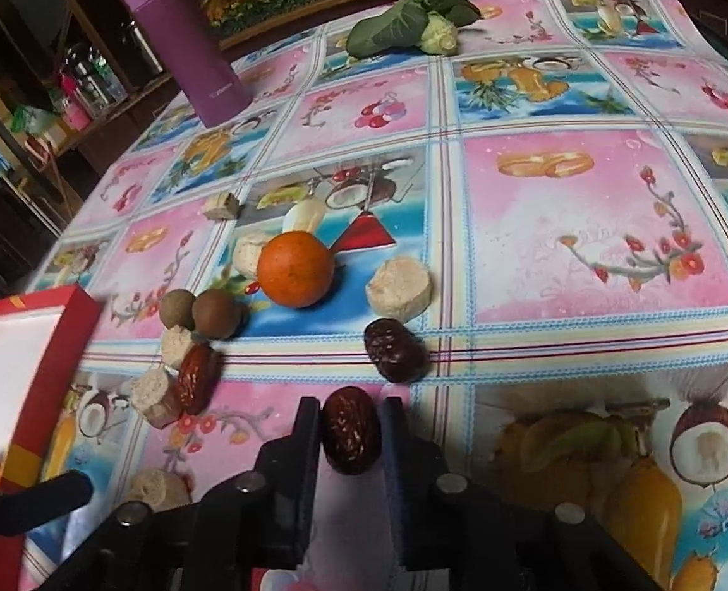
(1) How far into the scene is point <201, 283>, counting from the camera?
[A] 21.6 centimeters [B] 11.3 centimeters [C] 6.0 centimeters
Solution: [A]
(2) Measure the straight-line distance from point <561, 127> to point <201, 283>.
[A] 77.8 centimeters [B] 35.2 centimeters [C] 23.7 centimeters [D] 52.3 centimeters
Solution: [C]
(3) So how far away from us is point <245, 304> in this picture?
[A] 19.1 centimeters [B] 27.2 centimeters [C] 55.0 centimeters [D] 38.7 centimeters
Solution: [A]
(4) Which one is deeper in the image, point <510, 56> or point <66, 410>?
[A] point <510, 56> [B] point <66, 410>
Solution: [A]
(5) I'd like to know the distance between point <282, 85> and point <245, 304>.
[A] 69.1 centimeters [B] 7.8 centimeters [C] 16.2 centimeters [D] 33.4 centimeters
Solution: [D]
